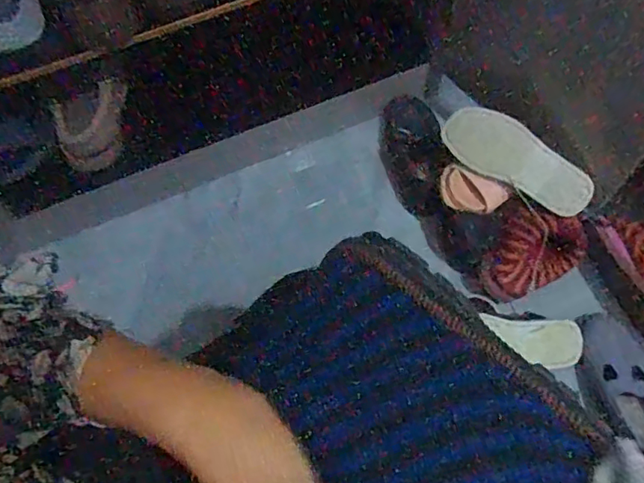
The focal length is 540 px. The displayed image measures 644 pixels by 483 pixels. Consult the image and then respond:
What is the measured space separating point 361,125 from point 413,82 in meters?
0.11

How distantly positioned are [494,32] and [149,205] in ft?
1.97

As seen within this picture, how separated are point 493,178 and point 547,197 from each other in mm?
83

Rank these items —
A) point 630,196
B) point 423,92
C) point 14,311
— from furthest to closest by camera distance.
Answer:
1. point 423,92
2. point 630,196
3. point 14,311

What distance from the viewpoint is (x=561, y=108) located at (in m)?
0.77

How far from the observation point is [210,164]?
95.1 centimetres

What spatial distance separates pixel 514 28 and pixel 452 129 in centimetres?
17.0

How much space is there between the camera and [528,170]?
2.678 ft

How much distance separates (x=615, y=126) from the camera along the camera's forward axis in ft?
2.43

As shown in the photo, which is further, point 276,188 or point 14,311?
point 276,188

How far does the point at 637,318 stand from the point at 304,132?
586 mm

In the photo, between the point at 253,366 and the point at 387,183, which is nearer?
the point at 253,366

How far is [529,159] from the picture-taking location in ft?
2.66

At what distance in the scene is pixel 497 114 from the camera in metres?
0.81

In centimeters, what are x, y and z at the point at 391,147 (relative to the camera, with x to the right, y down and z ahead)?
(11.5, -15.6, 90.7)

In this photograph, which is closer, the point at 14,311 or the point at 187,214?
the point at 14,311

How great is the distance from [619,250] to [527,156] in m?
0.18

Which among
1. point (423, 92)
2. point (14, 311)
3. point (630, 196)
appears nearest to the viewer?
point (14, 311)

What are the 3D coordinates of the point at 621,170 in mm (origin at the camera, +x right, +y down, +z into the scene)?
(406, -96, 754)

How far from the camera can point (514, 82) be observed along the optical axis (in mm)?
781

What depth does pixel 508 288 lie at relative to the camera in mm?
807

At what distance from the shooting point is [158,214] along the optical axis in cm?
92.3

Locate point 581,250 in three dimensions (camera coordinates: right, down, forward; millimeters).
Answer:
(377, 14, 804)
